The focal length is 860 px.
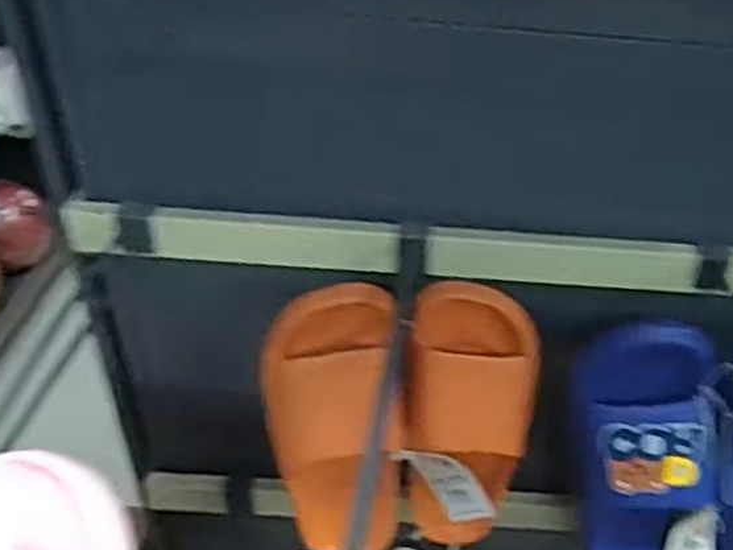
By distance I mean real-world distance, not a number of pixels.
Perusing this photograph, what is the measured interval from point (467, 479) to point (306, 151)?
55.4 centimetres

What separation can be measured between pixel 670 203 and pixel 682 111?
0.12 metres

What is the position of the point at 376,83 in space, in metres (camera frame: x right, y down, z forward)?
(0.017, -0.244, 1.141)

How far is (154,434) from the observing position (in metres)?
0.99

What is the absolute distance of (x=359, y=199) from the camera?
117.1cm

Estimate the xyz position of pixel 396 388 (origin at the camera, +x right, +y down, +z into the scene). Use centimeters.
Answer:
(2.6, 9.3, 70.9)

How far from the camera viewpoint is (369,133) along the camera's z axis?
1.15m

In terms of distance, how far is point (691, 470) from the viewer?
641mm

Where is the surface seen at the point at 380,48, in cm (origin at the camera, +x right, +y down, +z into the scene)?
(2.2, -28.6, 112.6)

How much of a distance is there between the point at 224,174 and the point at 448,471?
0.51m

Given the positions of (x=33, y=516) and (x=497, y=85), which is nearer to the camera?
(x=33, y=516)

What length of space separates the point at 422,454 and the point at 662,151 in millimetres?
618

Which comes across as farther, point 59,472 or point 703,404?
point 703,404

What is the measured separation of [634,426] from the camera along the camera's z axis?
656 millimetres

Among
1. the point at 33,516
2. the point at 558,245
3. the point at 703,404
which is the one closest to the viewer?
the point at 33,516

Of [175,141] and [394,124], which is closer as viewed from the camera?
[175,141]

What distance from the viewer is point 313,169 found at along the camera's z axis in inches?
45.00

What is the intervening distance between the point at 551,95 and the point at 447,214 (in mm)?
214

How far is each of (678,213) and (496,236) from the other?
46.7cm

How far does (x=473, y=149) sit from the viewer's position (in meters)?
1.17

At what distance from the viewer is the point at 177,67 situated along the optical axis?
945mm

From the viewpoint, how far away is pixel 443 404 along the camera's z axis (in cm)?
70.9

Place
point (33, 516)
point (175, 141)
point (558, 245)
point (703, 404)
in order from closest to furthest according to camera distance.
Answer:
point (33, 516), point (703, 404), point (558, 245), point (175, 141)
